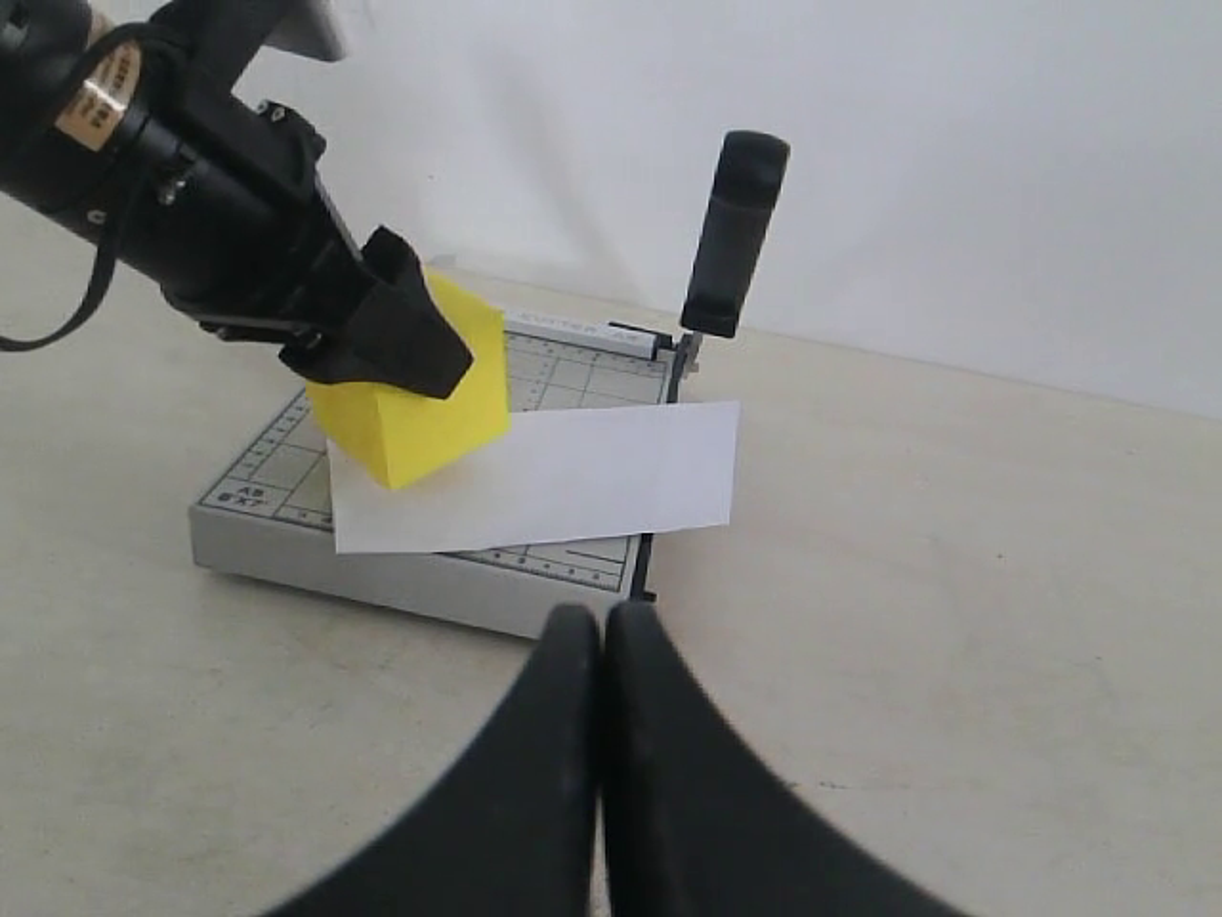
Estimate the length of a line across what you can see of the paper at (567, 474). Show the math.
Physical size ≈ 18.1 cm
Edge pixels: (333, 497), (735, 459)
Size in the image = √((735 - 333)² + (497 - 459)²) = 404 px
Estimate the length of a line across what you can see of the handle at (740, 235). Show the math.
Physical size ≈ 1.7 cm
Edge pixels: (705, 226), (762, 241)
Size in the image = √((762 - 705)² + (241 - 226)²) = 59 px
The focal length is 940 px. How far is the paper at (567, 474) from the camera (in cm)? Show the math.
Depth = focal length × physical size / size in the image = 940 × 18.1 / 404 = 42.1 cm
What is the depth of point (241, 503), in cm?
37.8
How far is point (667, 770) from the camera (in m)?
0.079
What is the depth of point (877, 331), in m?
0.668
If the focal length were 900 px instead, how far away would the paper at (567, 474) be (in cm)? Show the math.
Depth = focal length × physical size / size in the image = 900 × 18.1 / 404 = 40.3 cm
